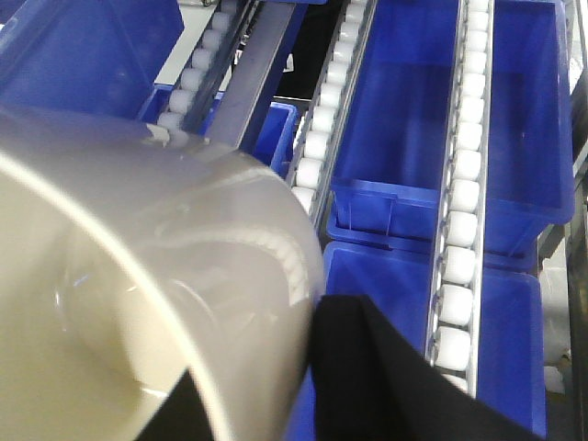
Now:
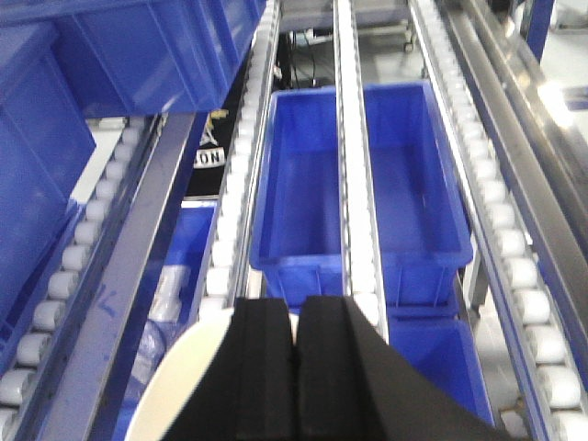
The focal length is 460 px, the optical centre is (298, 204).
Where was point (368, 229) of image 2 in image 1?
[477, 173]
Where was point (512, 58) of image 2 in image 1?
out of view
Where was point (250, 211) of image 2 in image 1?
[341, 130]
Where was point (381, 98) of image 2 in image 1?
[500, 13]
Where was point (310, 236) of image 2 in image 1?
[386, 160]
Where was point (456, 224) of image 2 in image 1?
[561, 176]
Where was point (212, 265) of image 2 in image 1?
[295, 185]
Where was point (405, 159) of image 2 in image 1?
[510, 89]
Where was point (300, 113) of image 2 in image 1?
[402, 17]
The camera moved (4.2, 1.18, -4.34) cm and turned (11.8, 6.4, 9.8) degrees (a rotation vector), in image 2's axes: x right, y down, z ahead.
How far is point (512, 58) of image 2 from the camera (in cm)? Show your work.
Match in image 1: out of view, so can't triangulate
Estimated depth ≈ 64.6 cm
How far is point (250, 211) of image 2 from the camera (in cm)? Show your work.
Match in image 1: (341, 130)
Lens distortion: small
Without the rotation = (341, 130) rotated by (-11.8, -6.4, -9.8) degrees = (284, 223)
Shift in x = 284 − 250 = 34 px
Pixels from centre = 284 − 298 = -14 px
Depth = (focal length × move right − pixels from centre × move ahead) / shift = (460 × 4.2 − (-14) × (-4.34)) / 34 = (1932 − 60.76) / 34 = 1871.24 / 34 = 55.0 cm
